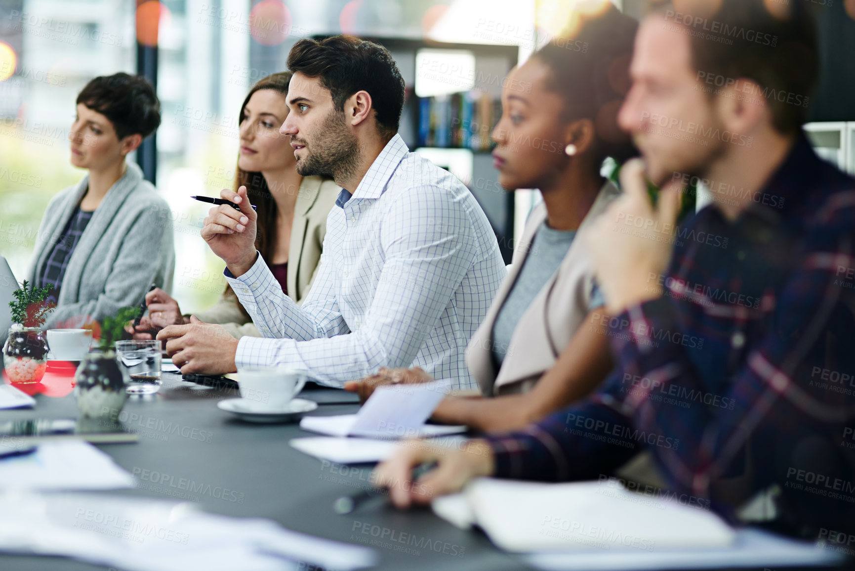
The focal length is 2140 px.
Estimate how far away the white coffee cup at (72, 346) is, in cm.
398.8
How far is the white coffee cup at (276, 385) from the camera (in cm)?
354.7
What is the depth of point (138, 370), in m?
3.785
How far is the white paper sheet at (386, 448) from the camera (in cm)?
335.7
